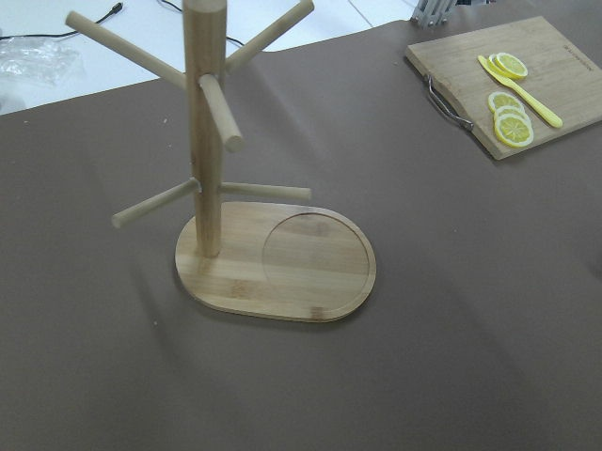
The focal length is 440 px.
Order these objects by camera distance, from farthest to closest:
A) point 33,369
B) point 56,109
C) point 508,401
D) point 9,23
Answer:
point 9,23
point 56,109
point 508,401
point 33,369

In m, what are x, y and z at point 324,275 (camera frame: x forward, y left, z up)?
(0.476, -0.025, -0.052)

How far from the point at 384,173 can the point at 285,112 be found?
161mm

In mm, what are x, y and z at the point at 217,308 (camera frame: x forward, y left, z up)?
(440, 84, -81)

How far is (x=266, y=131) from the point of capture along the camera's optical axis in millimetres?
582

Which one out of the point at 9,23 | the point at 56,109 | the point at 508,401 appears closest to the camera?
the point at 508,401

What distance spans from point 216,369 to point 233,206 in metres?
0.182

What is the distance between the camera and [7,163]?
0.494 meters

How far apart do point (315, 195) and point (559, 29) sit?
65.6 centimetres

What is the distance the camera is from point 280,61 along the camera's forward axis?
65.7cm

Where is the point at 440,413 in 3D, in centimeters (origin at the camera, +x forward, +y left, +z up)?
(42.7, -13.6, -18.2)

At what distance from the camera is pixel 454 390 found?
0.441 m

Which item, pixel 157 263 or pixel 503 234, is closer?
pixel 157 263

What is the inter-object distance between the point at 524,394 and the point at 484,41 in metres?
0.577

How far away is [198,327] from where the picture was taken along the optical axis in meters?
0.432

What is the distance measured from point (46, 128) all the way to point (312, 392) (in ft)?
1.433

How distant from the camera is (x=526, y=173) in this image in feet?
2.028

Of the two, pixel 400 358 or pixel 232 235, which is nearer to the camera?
pixel 400 358

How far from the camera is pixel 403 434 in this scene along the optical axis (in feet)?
1.349

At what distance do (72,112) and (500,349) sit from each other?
1.893ft

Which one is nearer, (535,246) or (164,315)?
(164,315)

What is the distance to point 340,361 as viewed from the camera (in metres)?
0.437

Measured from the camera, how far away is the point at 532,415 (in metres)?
0.440
